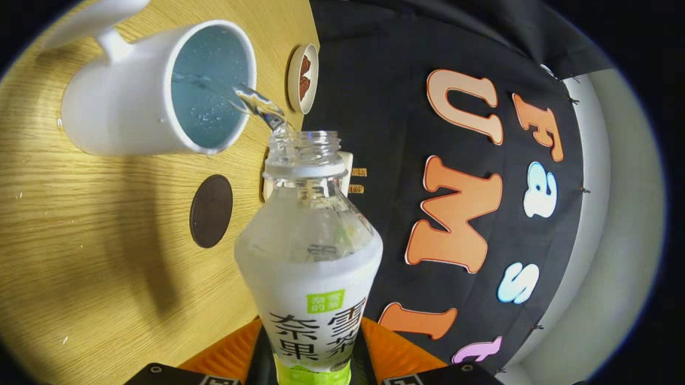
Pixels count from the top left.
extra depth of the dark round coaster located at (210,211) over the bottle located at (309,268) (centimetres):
18.4
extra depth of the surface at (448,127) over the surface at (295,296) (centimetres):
64.5
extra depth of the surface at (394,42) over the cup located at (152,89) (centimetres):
69.5
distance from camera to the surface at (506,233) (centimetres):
70.0
